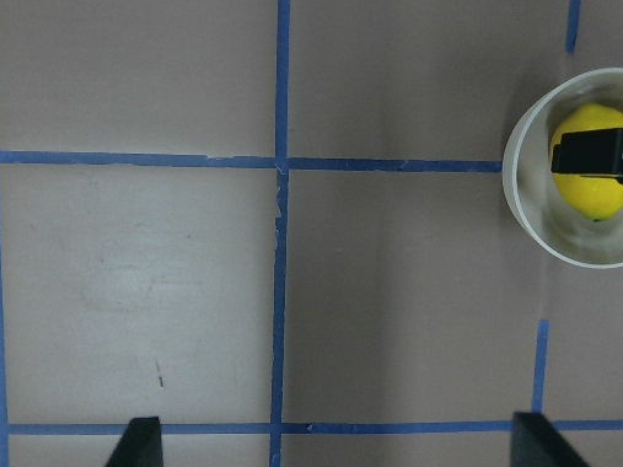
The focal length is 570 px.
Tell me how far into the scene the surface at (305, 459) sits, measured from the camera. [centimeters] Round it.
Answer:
52 centimeters
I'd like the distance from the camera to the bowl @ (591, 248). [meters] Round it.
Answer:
0.48 meters
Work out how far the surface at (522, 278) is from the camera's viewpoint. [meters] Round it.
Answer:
0.52 meters
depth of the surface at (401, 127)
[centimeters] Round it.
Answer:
48 centimeters
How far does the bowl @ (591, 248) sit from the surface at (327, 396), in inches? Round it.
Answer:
10 inches
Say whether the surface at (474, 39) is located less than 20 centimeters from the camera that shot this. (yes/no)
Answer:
No
